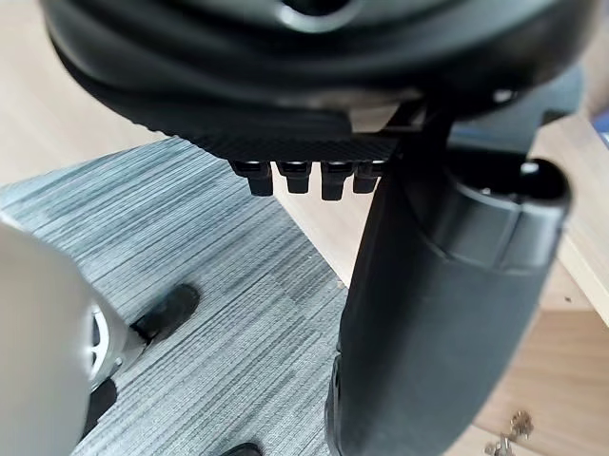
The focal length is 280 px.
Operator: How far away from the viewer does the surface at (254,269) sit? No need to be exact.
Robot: Roughly 61 cm from the viewpoint.
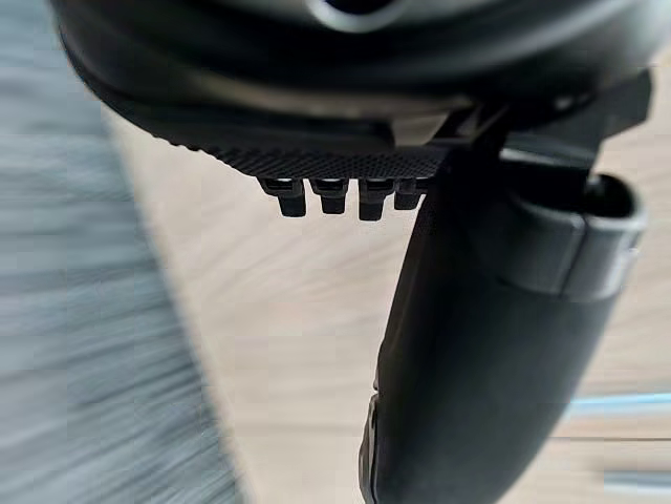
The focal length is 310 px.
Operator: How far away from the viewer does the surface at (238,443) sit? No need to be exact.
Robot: Roughly 61 cm from the viewpoint.
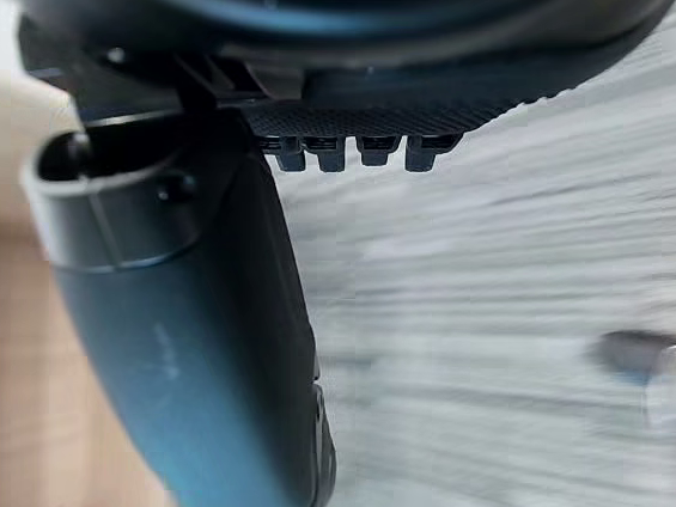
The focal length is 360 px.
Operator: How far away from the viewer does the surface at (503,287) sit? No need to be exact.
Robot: Roughly 54 cm from the viewpoint.
